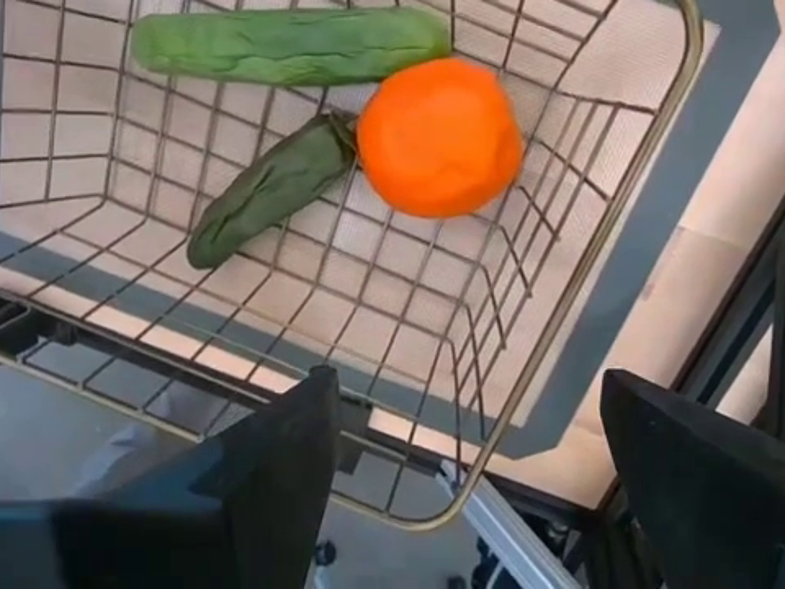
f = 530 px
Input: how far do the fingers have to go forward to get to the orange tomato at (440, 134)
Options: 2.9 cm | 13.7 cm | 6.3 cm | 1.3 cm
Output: 13.7 cm
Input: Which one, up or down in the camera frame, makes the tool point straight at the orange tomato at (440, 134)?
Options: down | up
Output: up
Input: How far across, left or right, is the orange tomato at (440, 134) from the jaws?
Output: 0.6 cm to the left
